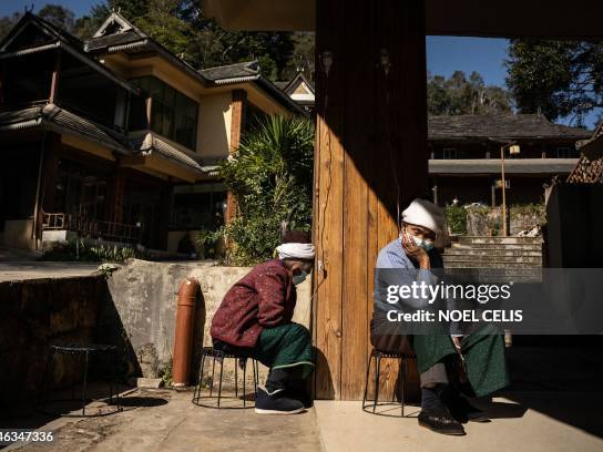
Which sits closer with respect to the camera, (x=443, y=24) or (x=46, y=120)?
(x=443, y=24)

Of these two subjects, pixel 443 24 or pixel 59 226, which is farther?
pixel 59 226

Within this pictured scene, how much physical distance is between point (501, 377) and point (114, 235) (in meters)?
13.9

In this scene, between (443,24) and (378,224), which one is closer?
(378,224)

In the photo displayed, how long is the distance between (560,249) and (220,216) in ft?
39.1

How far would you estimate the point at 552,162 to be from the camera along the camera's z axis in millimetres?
24770

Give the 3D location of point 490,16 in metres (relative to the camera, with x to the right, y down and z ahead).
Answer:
(1.85, -2.05, 4.37)

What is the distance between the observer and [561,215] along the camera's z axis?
7114 millimetres

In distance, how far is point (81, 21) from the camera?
3705 cm

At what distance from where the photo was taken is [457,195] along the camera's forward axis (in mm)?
25584

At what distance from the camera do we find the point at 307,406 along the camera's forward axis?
3045 millimetres

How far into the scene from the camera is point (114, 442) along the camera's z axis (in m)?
2.34

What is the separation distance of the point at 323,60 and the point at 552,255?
6.13 meters

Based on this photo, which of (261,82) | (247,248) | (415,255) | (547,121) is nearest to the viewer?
(415,255)

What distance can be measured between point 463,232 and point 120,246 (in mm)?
16107

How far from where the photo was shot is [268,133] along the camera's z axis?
20.8 feet

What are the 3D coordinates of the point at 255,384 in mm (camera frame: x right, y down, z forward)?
(-320, 1109, 3157)

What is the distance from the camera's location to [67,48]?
12863mm

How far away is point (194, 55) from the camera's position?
95.9ft

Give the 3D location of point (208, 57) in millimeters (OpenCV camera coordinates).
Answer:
(-5934, -10856, 29157)

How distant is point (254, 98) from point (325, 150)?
15.7m

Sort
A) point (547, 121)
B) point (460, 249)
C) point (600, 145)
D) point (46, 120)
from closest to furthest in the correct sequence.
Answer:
1. point (600, 145)
2. point (46, 120)
3. point (460, 249)
4. point (547, 121)

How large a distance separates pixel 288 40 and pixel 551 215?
27.2 metres
